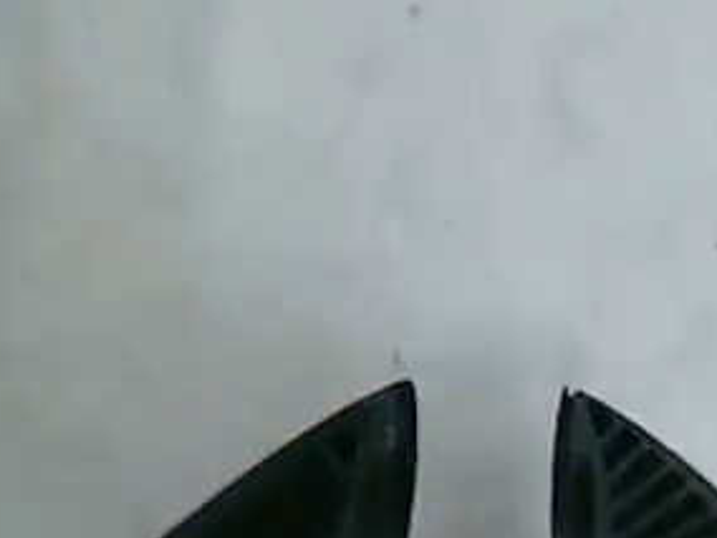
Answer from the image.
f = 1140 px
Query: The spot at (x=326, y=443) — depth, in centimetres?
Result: 12.1
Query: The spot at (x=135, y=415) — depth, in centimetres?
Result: 14.5
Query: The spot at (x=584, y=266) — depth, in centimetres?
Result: 13.8
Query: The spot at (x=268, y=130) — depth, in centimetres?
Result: 14.7
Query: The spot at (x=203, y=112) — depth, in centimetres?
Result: 14.9
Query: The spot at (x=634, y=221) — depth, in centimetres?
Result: 13.8
